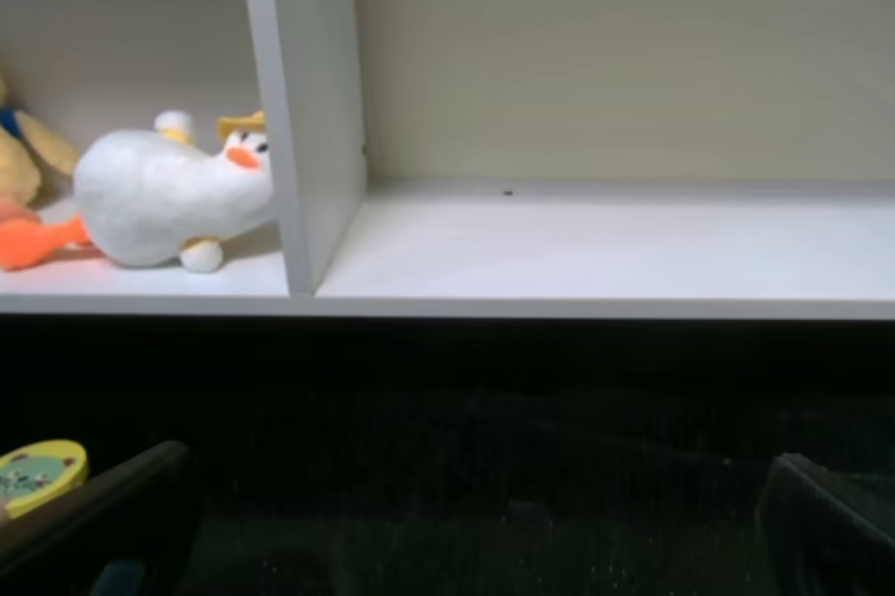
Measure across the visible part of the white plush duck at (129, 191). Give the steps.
Physical span: about 7.6 cm
Opposite edges: (129, 130), (129, 266)
Span in the image = 266 - 130 = 136 px
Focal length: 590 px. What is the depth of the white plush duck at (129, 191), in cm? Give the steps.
Depth = focal length * physical span / span in the image = 590 * 7.6 / 136 = 33.0 cm
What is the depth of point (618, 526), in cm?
29.1
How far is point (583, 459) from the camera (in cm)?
32.8
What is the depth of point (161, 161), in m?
0.323
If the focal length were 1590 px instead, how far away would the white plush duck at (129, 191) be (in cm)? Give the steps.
Depth = focal length * physical span / span in the image = 1590 * 7.6 / 136 = 88.9 cm
